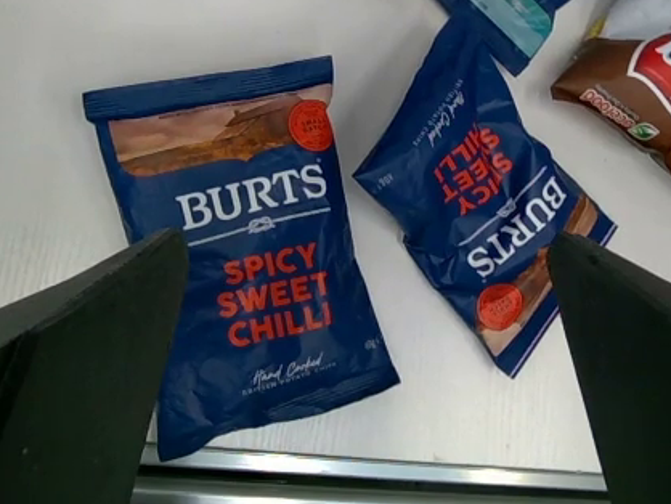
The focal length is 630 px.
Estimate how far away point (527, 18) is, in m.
0.426
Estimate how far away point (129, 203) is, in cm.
31.6
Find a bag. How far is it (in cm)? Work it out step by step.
Pixel: (225, 158)
Endpoints: (206, 76), (278, 420)
Size in pixels = sqrt((278 - 206)^2 + (420 - 76)^2) = 351 px
Physical size: about 18.9 cm
Distance = focal length * physical size / size in pixels = 630 * 18.9 / 351 = 33.9 cm
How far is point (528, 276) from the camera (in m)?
0.393
